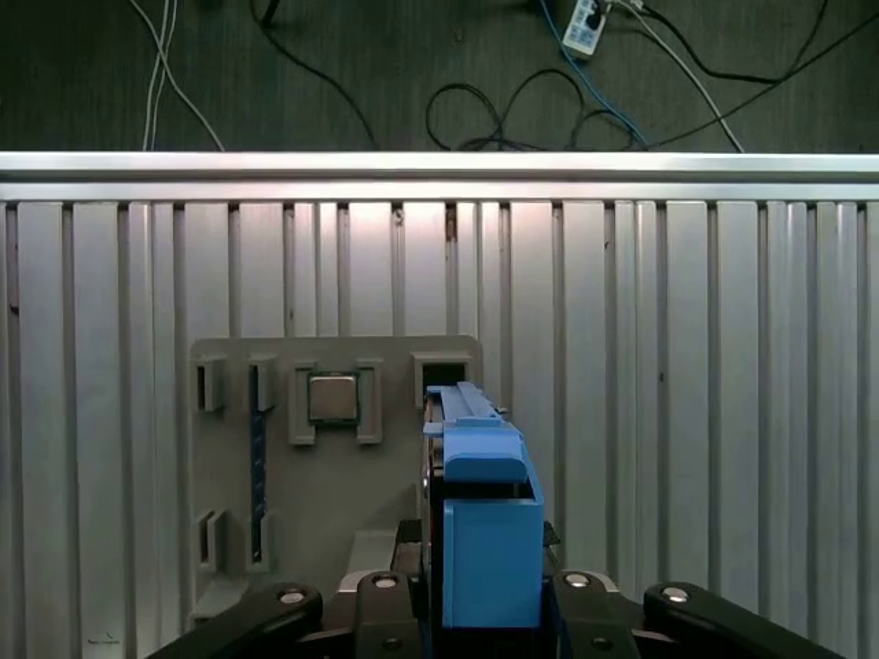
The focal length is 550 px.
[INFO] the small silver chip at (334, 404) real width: 3 cm
